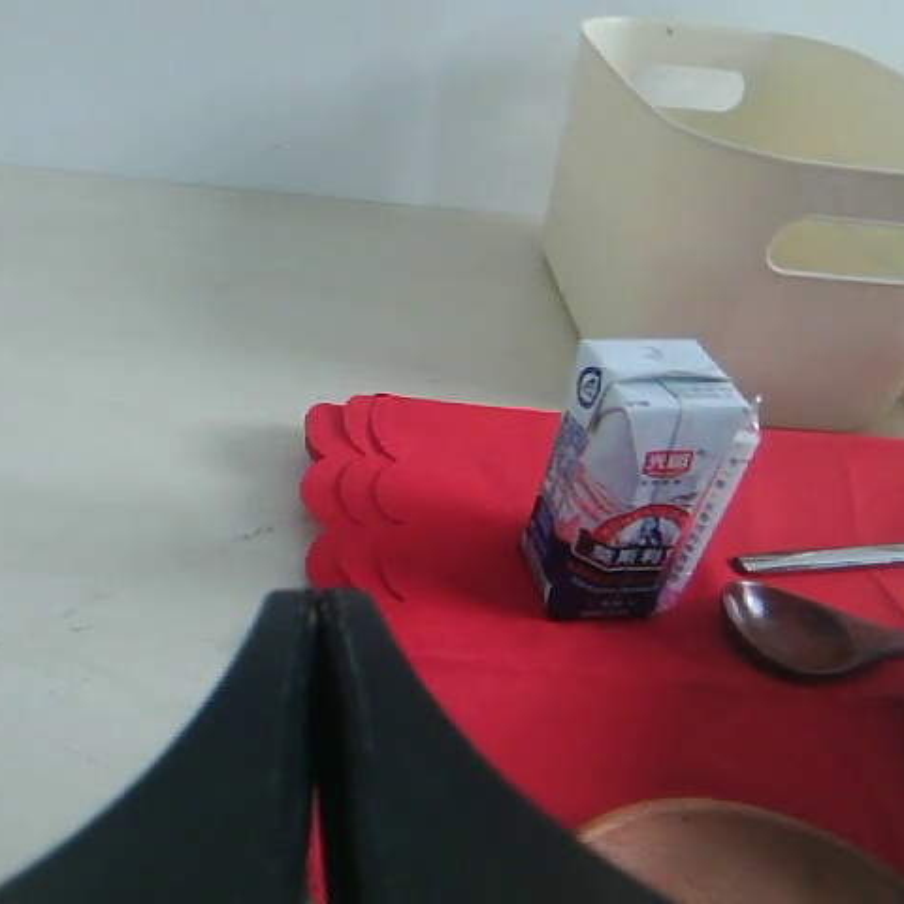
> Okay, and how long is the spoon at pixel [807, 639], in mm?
59
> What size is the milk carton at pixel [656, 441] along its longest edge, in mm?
106
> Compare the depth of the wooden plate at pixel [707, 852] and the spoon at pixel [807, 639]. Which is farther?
spoon
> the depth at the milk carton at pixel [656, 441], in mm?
296
